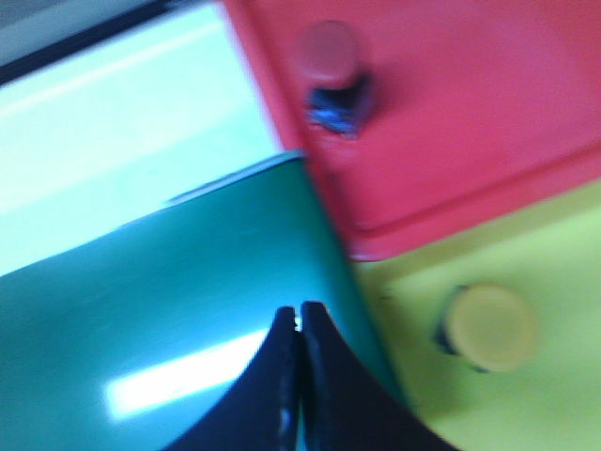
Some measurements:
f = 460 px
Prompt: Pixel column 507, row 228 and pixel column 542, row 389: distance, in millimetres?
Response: My estimate is 93 millimetres.

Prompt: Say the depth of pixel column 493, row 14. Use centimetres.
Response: Pixel column 493, row 14 sits about 31.6 centimetres away.

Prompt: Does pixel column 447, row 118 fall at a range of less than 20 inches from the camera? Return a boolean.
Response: True

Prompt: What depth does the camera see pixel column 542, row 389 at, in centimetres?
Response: Pixel column 542, row 389 sits about 26.6 centimetres away.

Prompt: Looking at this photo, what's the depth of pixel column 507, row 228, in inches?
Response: The camera is 11.0 inches from pixel column 507, row 228.

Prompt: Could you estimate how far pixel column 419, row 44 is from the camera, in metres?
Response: It's about 0.321 metres away.

